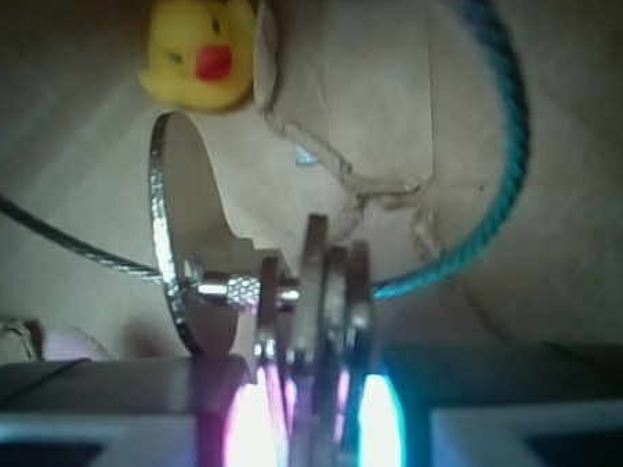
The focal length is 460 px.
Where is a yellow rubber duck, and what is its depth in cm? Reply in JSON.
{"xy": [199, 69], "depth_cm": 11.3}
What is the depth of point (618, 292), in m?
0.114
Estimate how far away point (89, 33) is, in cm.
13.0
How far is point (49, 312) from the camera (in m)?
0.133
